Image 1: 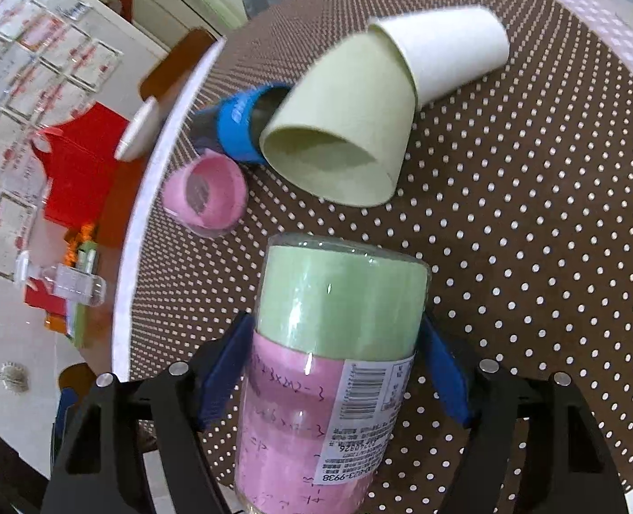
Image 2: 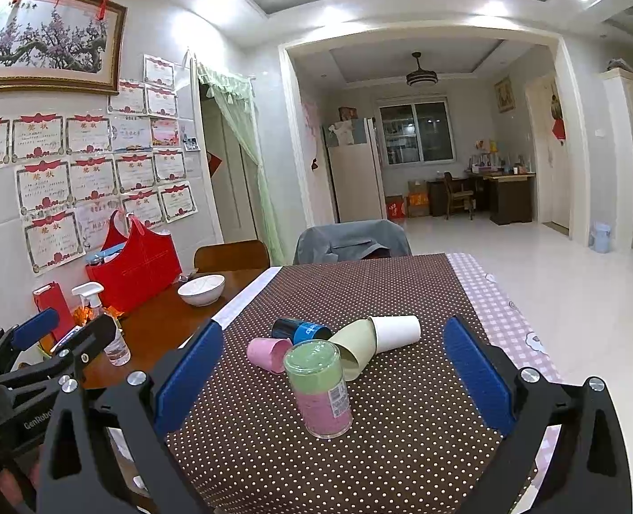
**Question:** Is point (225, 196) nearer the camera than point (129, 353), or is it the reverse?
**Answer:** point (129, 353)

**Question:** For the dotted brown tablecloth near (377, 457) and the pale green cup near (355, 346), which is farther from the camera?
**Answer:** pale green cup

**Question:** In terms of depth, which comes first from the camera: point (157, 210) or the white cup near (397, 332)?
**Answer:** white cup near (397, 332)

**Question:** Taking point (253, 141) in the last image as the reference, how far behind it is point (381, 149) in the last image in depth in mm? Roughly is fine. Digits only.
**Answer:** 2449

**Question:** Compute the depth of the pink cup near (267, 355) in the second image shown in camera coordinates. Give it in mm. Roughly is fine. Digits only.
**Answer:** 460

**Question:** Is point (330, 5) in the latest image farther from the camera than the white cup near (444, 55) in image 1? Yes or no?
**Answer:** Yes

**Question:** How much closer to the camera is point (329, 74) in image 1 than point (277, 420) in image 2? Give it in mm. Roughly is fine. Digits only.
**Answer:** 235

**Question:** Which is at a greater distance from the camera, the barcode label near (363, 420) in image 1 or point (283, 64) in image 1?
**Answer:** point (283, 64) in image 1

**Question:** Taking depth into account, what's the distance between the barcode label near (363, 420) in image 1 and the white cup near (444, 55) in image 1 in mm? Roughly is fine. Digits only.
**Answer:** 189

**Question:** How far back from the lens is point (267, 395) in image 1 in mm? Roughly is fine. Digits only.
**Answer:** 85

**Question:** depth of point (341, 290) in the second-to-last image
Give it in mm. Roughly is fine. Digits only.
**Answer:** 81

